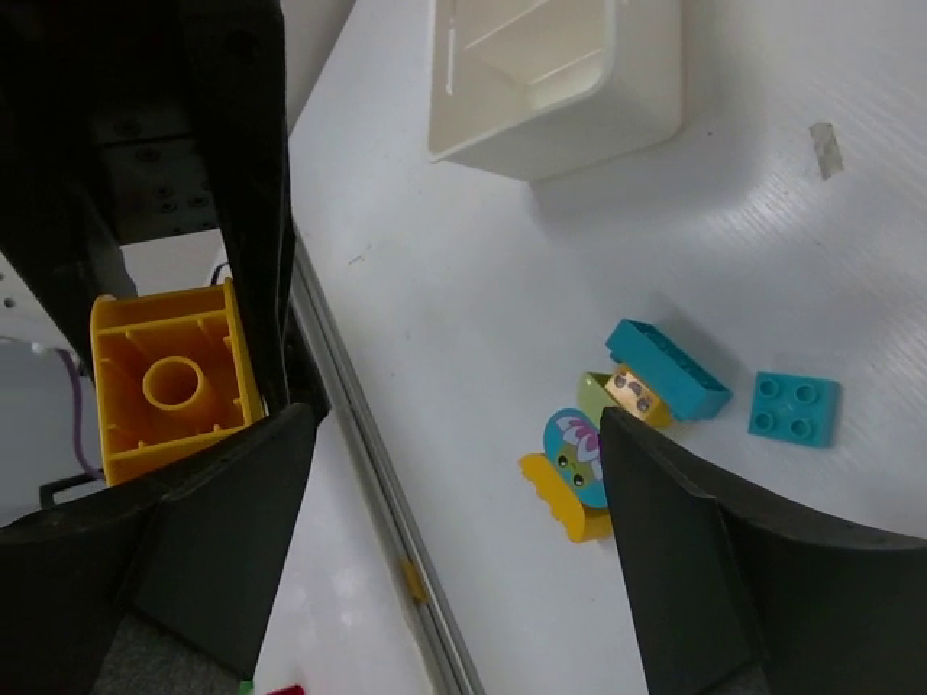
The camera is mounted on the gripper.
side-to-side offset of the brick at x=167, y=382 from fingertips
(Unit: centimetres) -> 6.9 centimetres left, more or less.
